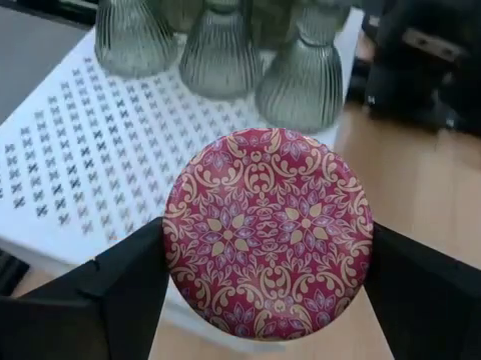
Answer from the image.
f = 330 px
I'm about to grab the pink patterned candle stick holder. How wide is it? No need to be exact. Reply in plain English.
Answer:
Looks like 59mm.
